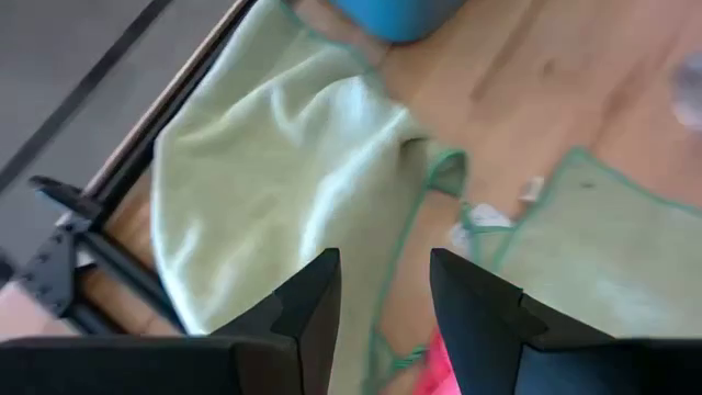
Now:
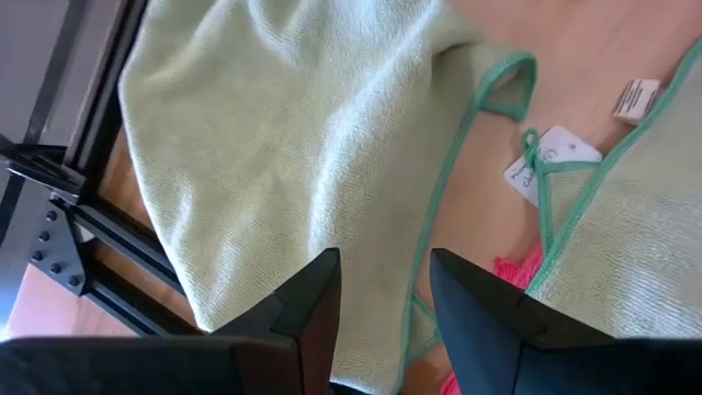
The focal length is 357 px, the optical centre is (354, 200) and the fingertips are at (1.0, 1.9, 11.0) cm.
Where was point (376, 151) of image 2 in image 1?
[356, 203]
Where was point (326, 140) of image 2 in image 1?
[316, 196]
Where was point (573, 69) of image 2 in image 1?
[492, 165]
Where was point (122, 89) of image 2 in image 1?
[158, 143]
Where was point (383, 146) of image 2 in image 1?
[361, 200]
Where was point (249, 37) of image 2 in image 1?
[268, 120]
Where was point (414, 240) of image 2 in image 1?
[378, 280]
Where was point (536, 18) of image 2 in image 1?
[468, 130]
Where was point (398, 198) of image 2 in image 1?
[370, 241]
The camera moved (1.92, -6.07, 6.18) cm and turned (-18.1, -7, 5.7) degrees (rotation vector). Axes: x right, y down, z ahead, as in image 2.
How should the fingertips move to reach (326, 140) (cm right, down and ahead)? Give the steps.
In image 1: (316, 196)
Lens distortion: small
Without the rotation = (316, 196) rotated by (18.1, 7, -5.7) degrees = (353, 81)
Parallax in y = 81 − 140 = -59 px
Pixels from centre = 81 − 200 = -119 px
Depth = (focal length × move down − pixels from centre × move ahead) / parallax = (357 × (-6.07) − (-119) × 6.18) / (-59) = (-2166.99 − (-735.42)) / (-59) = -1431.57 / (-59) = 24.3 cm
Right of the camera = (x − centre x) × depth / focal length = (326 − 354) × 24.3 / 357 = -1.9 cm
Down from the camera = (y − centre y) × depth / focal length = (140 − 200) × 24.3 / 357 = -4.1 cm
Offset = (right, down, depth) − fingertips = (-1.9, -4.1, 24.3) − (1.0, 1.9, 11.0) = (-2.9, -6.0, 13.3) cm
Is that point where the fingertips would close? no
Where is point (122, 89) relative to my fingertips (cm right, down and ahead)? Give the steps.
In image 1: (158, 143)
Lens distortion: small
Without the rotation = (158, 143) rotated by (18.1, 7, -5.7) degrees = (186, 44)
Parallax in x = 186 − 122 = 64 px
Pixels from centre = 186 − 354 = -168 px
Depth = (focal length × move right − pixels from centre × move ahead) / parallax = (357 × 1.92 − (-168) × 6.18) / 64 = (685.44 − (-1038.24)) / 64 = 1723.68 / 64 = 26.9 cm
Right of the camera ≈ -17.7 cm
Down from the camera ≈ -8.5 cm
Offset = (right, down, depth) − fingertips = (-17.7, -8.5, 26.9) − (1.0, 1.9, 11.0) = (-18.7, -10.4, 15.9) cm
Is that point where the fingertips would close? no
